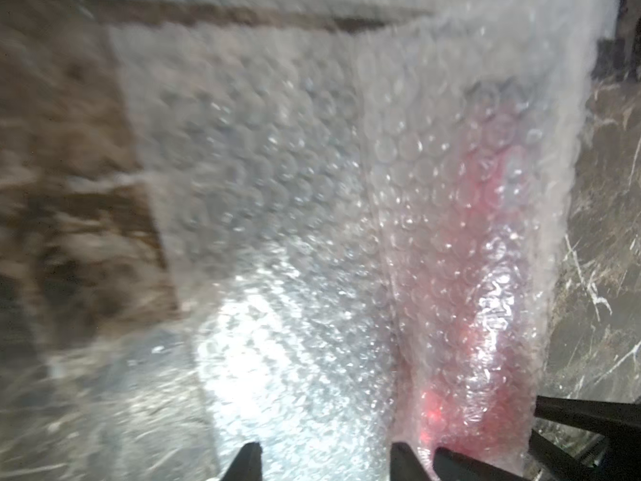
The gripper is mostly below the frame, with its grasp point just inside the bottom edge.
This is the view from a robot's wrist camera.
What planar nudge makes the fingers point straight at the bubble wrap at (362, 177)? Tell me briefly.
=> About 0.7 in right and 2.4 in up.
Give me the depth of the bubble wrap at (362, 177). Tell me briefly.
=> Roughly 5.8 in from the viewpoint.
